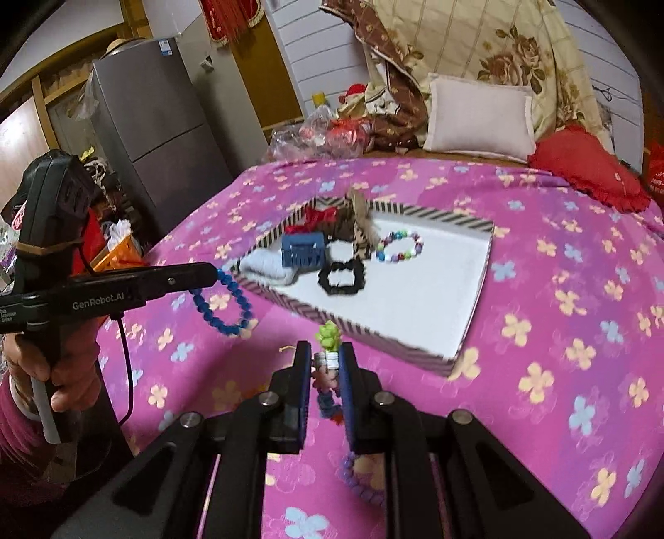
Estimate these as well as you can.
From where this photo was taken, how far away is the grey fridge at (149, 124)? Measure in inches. 36.1in
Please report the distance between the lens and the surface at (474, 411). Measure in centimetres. 16.9cm
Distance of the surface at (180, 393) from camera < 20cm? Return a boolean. False
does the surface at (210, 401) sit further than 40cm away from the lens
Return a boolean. False
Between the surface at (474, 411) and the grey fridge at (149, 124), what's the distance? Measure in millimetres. 1594mm
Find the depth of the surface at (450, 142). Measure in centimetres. 67.5cm
